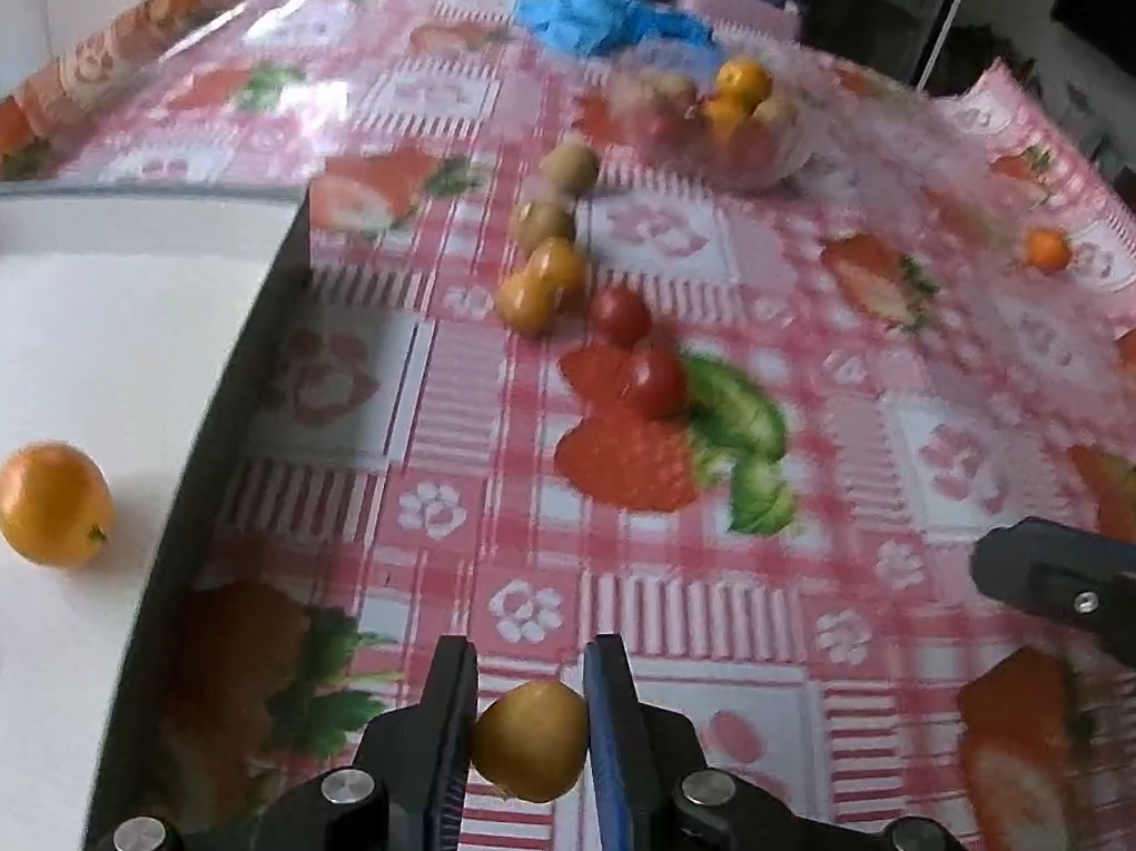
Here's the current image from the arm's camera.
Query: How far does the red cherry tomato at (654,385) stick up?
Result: 0.018 m
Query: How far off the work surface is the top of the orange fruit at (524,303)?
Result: 0.019 m
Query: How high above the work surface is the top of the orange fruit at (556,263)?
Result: 0.020 m
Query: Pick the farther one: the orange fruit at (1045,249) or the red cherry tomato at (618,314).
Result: the orange fruit
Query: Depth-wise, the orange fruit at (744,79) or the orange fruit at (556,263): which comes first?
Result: the orange fruit at (556,263)
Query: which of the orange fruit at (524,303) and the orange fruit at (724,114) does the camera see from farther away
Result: the orange fruit at (724,114)
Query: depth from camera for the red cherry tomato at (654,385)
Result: 0.221 m
